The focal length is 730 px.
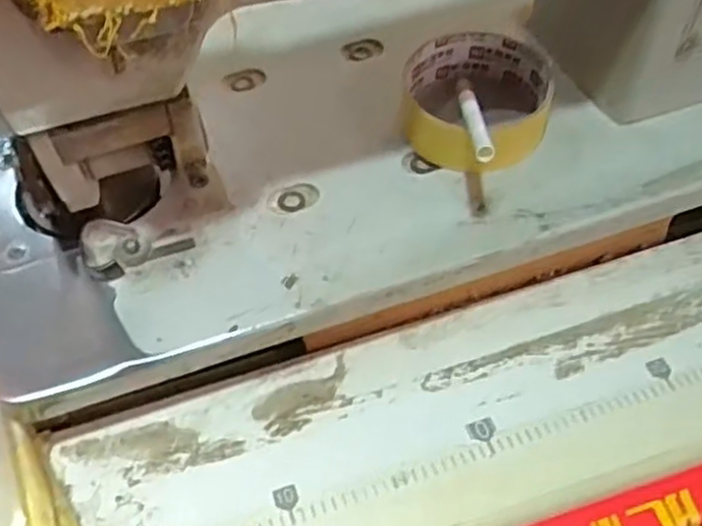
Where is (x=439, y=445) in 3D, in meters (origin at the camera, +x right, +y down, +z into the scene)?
(0.043, 0.089, 0.356)

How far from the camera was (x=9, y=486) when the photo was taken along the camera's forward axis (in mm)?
313

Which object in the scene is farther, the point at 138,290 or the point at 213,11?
the point at 138,290

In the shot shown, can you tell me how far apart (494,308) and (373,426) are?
0.097 metres

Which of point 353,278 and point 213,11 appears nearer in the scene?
point 213,11

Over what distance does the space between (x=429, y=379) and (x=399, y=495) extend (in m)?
0.063

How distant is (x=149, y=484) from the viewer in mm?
347

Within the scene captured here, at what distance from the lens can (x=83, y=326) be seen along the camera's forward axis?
0.340 m

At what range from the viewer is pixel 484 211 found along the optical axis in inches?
14.69

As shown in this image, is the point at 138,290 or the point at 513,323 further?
the point at 513,323

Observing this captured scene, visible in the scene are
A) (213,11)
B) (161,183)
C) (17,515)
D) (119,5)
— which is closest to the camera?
(119,5)

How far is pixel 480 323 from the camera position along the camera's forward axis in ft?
1.304

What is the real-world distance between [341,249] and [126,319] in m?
0.107

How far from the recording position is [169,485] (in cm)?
34.7

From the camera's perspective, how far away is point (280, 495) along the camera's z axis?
0.343 metres

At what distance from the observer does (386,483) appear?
0.346 meters

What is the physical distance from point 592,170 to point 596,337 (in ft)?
0.293

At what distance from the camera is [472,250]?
0.358 meters

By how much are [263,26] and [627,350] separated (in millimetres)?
296

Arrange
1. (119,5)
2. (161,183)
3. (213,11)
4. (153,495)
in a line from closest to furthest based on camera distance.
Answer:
(119,5) → (213,11) → (153,495) → (161,183)

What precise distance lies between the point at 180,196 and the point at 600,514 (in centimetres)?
25.7

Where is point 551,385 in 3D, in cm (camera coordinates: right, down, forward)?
(10.3, 6.3, 37.5)

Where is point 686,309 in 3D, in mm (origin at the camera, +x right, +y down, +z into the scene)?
(184, 26, 400)
